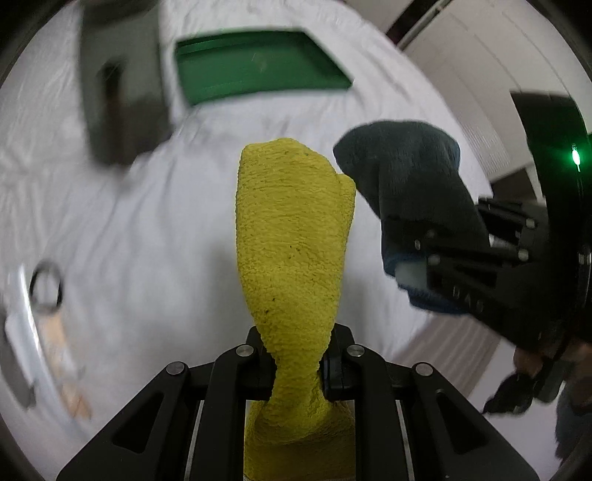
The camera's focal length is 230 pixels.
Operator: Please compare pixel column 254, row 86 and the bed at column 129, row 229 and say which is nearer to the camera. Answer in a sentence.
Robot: It's the bed at column 129, row 229.
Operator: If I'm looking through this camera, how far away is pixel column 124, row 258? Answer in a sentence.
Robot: I'd say 19.5 cm.
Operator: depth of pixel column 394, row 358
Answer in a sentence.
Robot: It's roughly 27.9 cm from the lens.
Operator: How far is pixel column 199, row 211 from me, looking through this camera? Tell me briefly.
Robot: Roughly 23.0 cm from the viewpoint.
